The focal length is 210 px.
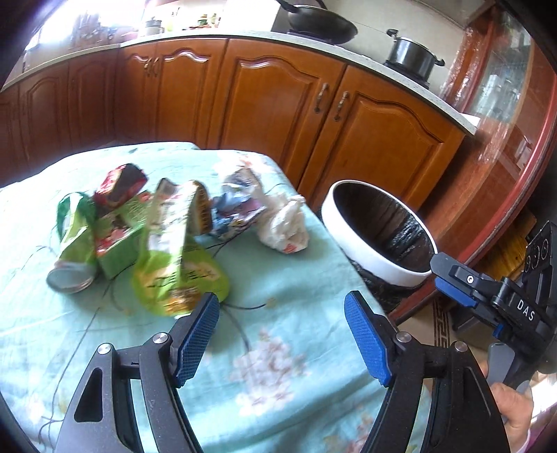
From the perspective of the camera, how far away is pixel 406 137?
56.8 centimetres

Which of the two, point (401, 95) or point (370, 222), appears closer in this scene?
point (370, 222)

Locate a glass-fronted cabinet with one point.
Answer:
(505, 90)

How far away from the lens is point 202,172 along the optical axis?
29.4 centimetres

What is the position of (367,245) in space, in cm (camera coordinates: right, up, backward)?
(9.4, -0.8, -22.6)

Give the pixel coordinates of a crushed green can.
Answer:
[75, 243]

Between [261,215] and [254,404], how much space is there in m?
0.156

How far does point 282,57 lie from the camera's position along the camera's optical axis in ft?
1.764

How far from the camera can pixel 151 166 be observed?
273mm

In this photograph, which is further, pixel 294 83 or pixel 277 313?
pixel 294 83

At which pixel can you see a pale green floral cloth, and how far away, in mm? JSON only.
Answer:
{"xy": [285, 299], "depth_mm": 187}

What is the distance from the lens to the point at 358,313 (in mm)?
95

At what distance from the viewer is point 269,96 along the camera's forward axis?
64.6 centimetres

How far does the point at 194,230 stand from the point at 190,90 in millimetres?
877

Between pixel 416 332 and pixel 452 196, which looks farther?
pixel 416 332

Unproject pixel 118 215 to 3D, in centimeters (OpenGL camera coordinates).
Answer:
(-15.3, 2.1, -16.1)

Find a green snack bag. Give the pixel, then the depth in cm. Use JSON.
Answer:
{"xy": [177, 265], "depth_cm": 14.0}

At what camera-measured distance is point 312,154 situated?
0.732 m

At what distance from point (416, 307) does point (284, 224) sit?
23.76 inches

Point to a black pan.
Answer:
(320, 21)

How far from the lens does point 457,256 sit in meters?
0.516

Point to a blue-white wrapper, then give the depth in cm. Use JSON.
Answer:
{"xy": [236, 206], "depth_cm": 19.0}

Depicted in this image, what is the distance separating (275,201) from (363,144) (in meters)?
0.592
